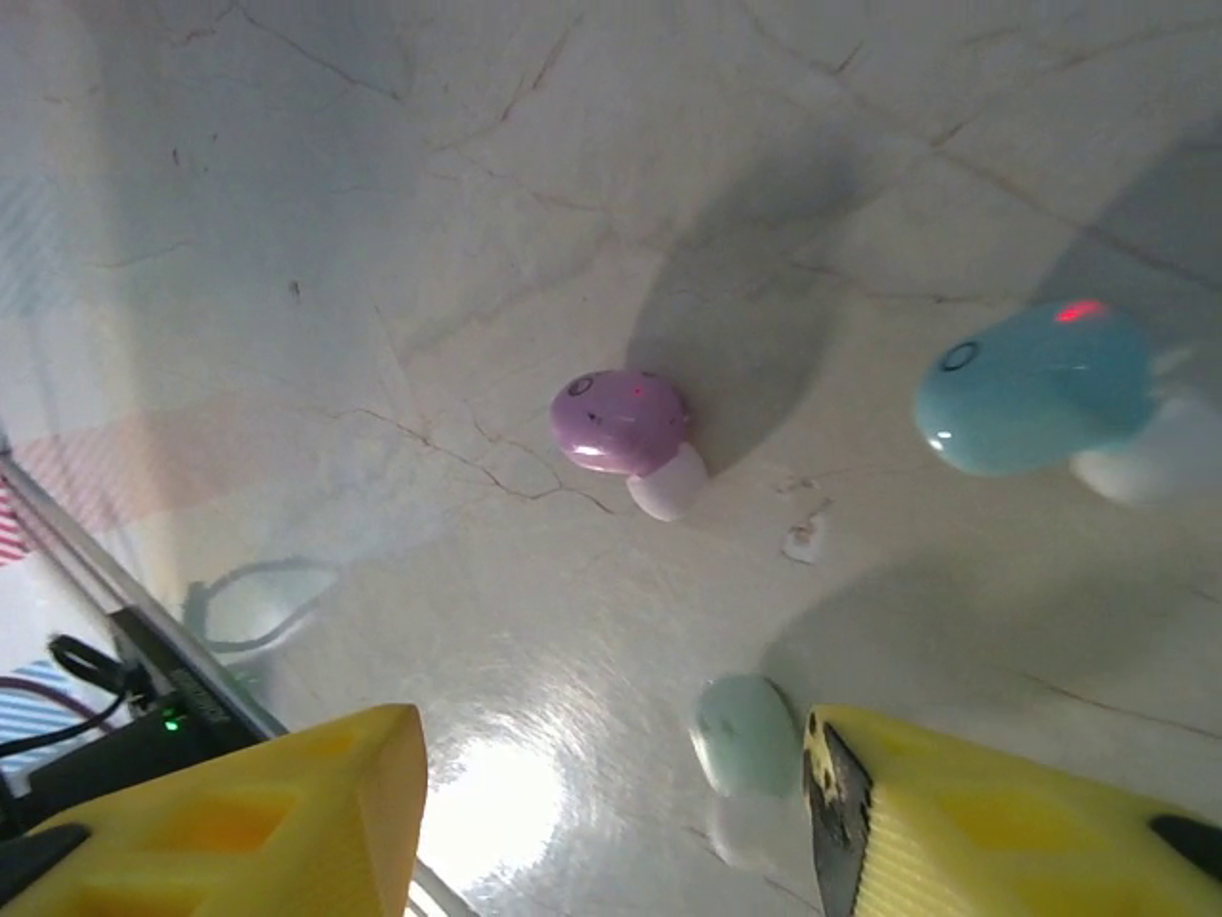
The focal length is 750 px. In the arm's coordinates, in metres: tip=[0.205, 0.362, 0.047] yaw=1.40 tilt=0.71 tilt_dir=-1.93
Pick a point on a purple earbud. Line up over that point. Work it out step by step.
Purple earbud: pixel (617, 419)
Going straight down, the gripper lands at: (759, 623)
Offset right in the picture ≈ -0.017 m
Offset up in the picture ≈ 0.034 m
Picture right, in the arm's axes = (cos(yaw), sin(yaw)) = (cos(1.40), sin(1.40)) = (0.170, 0.985)
Picture up, in the arm's axes = (-sin(yaw), cos(yaw)) = (-0.985, 0.170)
Move = offset right × picture right + offset up × picture up = -0.017 × (0.170, 0.985) + 0.034 × (-0.985, 0.170) = (-0.036, -0.011) m
Goal = tip + move = (0.205, 0.362) + (-0.036, -0.011) = (0.169, 0.351) m
Distance to move = √((-0.036)² + (-0.011)²) = 0.038 m
Lined up already (within 0.02 m)? 0.038 ≥ 0.02, so no
